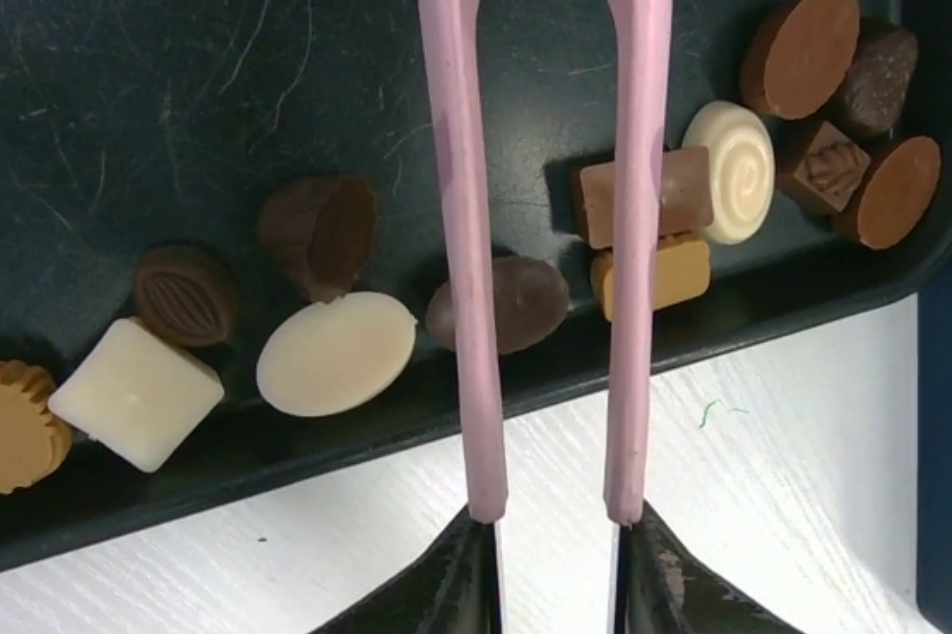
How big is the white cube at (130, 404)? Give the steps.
Real size ≈ 2.6 cm
Edges: (105, 445), (168, 347)
Size in the image = √((168 − 105)² + (445 − 347)²) = 117 px
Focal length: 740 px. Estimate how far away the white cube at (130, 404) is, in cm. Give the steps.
Distance = focal length × real size ÷ size in the image = 740 × 2.6 ÷ 117 = 16.4 cm
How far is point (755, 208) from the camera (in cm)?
20.9
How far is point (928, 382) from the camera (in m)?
0.265
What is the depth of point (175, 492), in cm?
17.5
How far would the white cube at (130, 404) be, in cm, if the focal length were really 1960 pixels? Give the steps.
Distance = focal length × real size ÷ size in the image = 1960 × 2.6 ÷ 117 = 43.6 cm
